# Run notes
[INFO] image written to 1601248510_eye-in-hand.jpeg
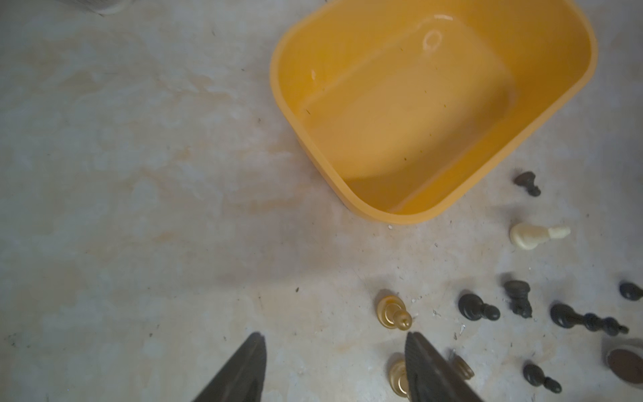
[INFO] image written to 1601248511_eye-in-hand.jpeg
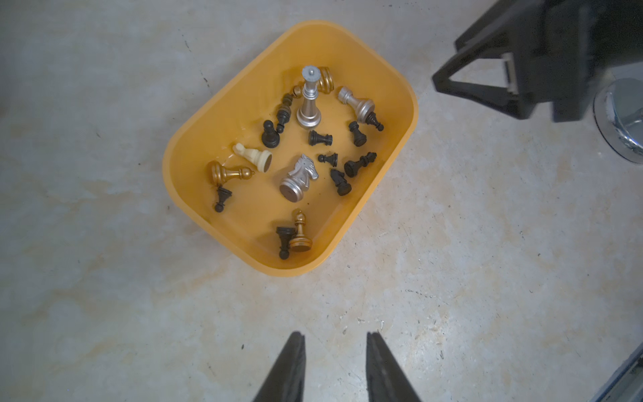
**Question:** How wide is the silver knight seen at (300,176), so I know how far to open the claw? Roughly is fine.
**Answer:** ~3 centimeters

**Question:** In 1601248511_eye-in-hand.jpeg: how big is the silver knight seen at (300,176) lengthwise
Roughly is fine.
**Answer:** ~5 centimeters

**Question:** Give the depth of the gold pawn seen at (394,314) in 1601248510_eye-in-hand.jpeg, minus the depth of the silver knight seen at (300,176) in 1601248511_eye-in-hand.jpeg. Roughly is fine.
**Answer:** -7 centimeters

